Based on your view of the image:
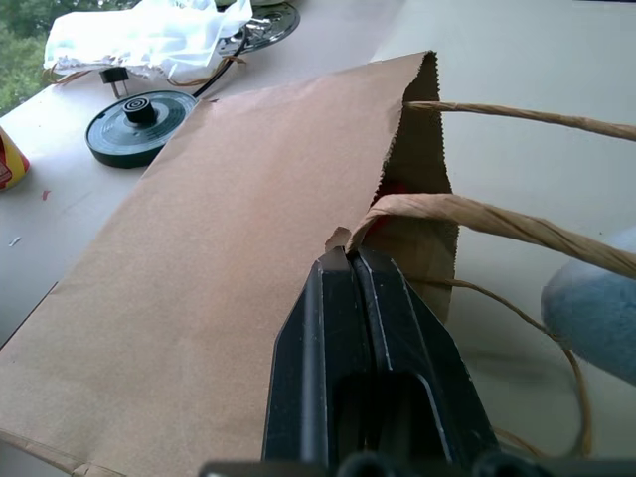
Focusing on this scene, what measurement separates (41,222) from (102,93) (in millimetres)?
212

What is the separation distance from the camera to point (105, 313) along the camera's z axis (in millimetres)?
145

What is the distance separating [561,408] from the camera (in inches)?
7.80

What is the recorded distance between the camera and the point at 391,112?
0.145m

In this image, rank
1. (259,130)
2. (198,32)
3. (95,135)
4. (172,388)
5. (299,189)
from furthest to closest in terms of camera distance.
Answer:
(198,32)
(95,135)
(259,130)
(299,189)
(172,388)

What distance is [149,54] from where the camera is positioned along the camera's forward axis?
1.472 feet

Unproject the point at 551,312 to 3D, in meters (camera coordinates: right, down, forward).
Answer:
(0.083, 0.026, 0.138)

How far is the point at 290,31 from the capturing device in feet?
1.768

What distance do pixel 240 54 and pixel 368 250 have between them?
0.499 m

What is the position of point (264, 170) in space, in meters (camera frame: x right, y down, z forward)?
(-0.022, -0.030, 0.170)

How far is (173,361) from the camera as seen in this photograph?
0.121 metres

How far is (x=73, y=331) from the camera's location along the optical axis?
14.4 cm

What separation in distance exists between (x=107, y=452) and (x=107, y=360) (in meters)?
0.032

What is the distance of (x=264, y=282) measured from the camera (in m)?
0.125

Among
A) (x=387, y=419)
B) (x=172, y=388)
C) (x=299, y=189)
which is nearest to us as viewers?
(x=387, y=419)

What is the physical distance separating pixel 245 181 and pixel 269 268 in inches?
2.25

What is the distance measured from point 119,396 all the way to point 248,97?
17.2cm

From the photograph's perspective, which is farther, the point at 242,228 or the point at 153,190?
the point at 153,190

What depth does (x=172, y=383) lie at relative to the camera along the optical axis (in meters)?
0.116

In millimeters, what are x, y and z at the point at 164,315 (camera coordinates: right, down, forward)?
(-52, 26, 134)

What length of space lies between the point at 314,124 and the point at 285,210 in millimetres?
52

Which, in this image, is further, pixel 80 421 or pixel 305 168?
pixel 305 168

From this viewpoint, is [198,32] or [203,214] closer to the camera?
[203,214]
